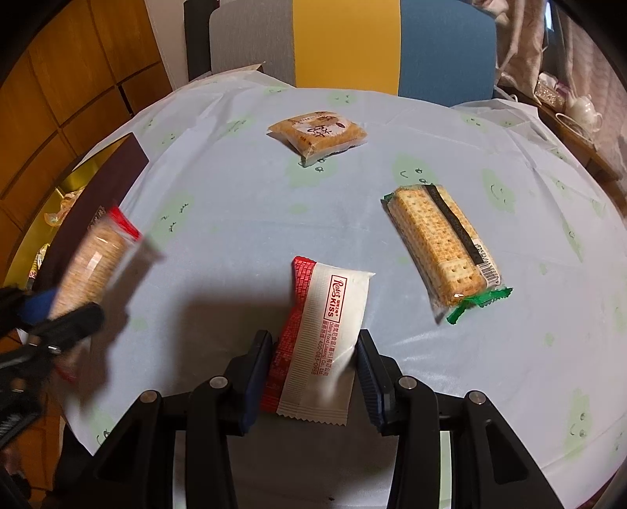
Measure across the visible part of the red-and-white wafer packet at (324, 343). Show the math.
True span ≈ 3.5 cm
Endpoints: (281, 333), (353, 350)
Span in pixels = sqrt((353 - 281)^2 + (350 - 333)^2) = 74 px
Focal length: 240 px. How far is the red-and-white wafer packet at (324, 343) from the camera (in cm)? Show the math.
Depth = focal length * true span / span in pixels = 240 * 3.5 / 74 = 11.4 cm
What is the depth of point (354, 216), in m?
0.167
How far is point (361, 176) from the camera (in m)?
0.190
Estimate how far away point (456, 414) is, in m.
0.061
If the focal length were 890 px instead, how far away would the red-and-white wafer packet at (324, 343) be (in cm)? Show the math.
Depth = focal length * true span / span in pixels = 890 * 3.5 / 74 = 42.1 cm
